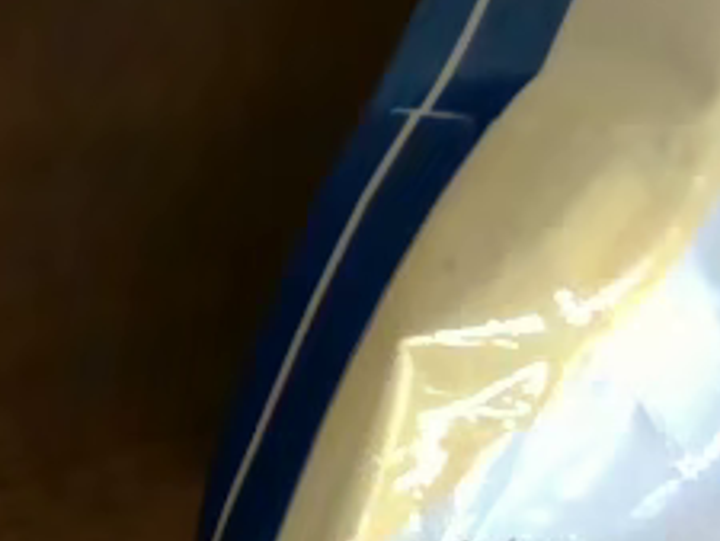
Q: Looking at this photo, what's the depth of the point at <104, 494>?
A: 11.1 centimeters
Q: What's the depth of the point at <65, 436> in this frame?
A: 10.8 centimeters
Q: Work out how far the point at <11, 379> is from the point at <152, 532>.
A: 2.4 centimeters
Q: In the actual world, the point at <65, 436> is how far from the point at <241, 11>?
A: 5.0 centimeters
Q: distance from the point at <104, 494> to the point at <142, 328>?
A: 1.9 centimeters
Q: The point at <366, 40> — depth?
A: 12.3 centimeters
